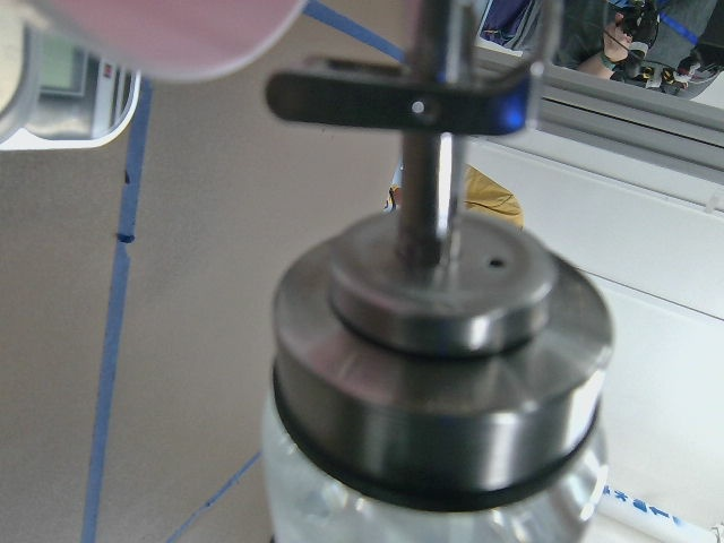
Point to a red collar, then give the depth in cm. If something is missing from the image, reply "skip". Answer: skip
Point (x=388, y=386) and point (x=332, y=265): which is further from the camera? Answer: Point (x=332, y=265)
